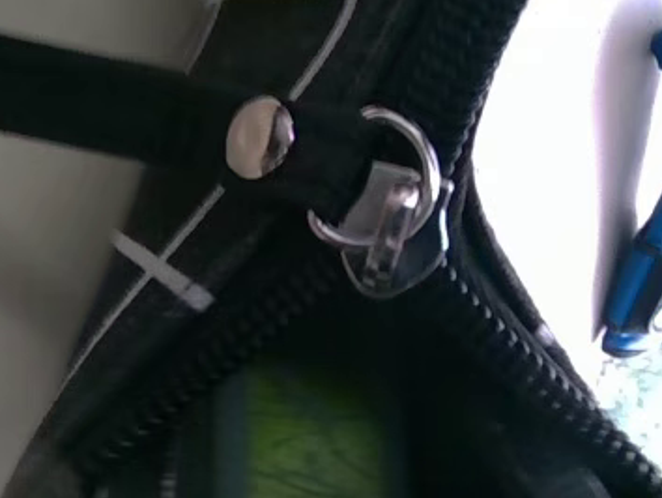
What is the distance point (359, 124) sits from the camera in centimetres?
6.3

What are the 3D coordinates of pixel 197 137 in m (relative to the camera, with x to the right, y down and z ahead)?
(-0.012, -0.010, 0.065)

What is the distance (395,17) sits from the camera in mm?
67

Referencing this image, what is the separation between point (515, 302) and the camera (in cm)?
6.9

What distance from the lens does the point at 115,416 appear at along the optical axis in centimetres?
6.2

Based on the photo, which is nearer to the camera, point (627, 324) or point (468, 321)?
point (468, 321)

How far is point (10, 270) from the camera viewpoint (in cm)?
10.0

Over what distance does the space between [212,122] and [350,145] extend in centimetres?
1.2

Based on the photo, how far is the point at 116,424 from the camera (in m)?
0.061

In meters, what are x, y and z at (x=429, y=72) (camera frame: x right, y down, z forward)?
(0.008, -0.015, 0.066)

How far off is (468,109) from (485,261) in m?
0.013

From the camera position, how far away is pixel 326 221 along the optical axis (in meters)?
0.063

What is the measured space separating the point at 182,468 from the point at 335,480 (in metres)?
0.014

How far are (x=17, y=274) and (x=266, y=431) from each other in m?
0.053

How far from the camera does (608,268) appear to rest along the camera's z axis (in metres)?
0.460

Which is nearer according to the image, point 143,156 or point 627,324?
point 143,156

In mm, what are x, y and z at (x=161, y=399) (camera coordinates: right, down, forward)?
(-15, 13, 63)

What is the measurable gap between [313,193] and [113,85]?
22 millimetres

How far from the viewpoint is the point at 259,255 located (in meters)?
0.065

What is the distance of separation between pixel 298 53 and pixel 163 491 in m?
0.045
